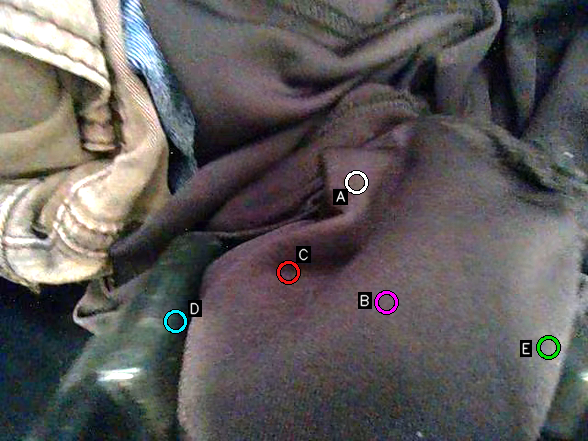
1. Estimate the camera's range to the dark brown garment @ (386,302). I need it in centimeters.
5.7 cm
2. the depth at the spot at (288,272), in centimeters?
6.7 cm
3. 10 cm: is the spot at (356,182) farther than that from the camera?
no
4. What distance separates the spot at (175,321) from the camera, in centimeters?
6.2 cm
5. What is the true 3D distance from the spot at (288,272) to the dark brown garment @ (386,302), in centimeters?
1.8 cm
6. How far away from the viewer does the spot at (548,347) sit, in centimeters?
5.6 cm
